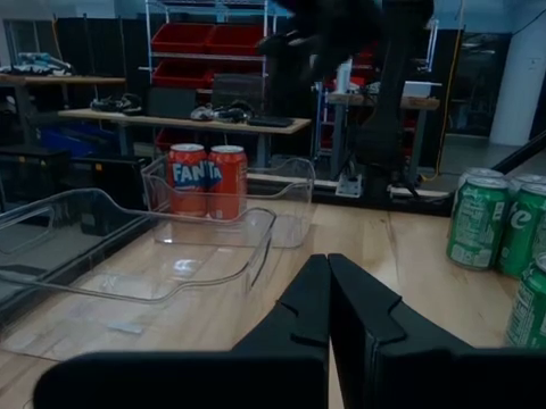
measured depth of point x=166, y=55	3.64 m
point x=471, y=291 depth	0.46 m
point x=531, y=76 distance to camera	4.34 m
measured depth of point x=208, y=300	0.42 m
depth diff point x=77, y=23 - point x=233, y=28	0.65 m
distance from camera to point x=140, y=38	4.02 m
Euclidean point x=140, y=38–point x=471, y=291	4.37 m
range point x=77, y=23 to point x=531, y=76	5.39 m
